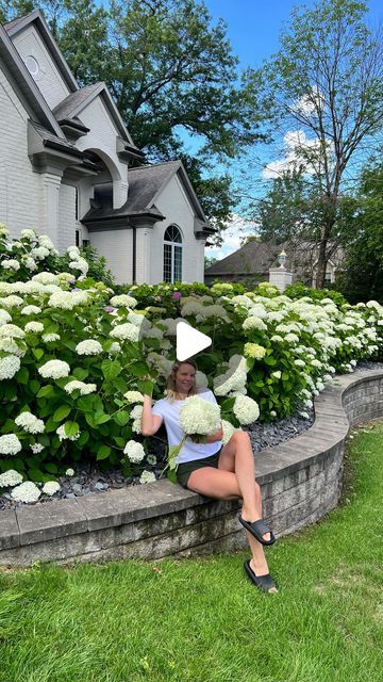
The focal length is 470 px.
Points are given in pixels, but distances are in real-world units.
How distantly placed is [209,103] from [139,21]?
4961mm

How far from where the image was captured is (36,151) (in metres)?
9.45

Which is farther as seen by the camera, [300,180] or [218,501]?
[300,180]

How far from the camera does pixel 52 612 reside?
1636 millimetres

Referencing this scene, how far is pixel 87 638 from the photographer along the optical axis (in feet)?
5.07

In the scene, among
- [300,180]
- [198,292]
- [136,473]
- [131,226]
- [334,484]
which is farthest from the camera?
[300,180]

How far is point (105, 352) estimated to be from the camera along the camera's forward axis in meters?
2.66

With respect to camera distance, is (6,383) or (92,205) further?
(92,205)

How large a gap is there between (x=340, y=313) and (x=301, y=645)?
5881mm

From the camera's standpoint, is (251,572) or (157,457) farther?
(157,457)

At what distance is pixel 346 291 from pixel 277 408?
16.6 meters

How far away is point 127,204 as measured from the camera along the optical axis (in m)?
15.9

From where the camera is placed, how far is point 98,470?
2.67 meters

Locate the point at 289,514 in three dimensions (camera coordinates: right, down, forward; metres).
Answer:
(0.64, 1.12, 3.01)

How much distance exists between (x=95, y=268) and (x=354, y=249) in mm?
13660

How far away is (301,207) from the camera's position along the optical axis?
786 inches

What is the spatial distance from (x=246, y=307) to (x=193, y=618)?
260 cm

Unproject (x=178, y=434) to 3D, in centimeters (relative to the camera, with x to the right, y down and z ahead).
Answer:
(-7, 51, 255)

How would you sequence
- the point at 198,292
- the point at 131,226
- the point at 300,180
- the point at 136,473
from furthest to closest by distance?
the point at 300,180
the point at 131,226
the point at 198,292
the point at 136,473

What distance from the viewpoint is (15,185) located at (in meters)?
9.39

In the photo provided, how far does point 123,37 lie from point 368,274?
16715 millimetres

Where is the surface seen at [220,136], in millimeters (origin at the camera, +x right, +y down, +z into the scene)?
(1576, -10977, 25141)

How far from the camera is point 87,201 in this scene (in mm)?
16375
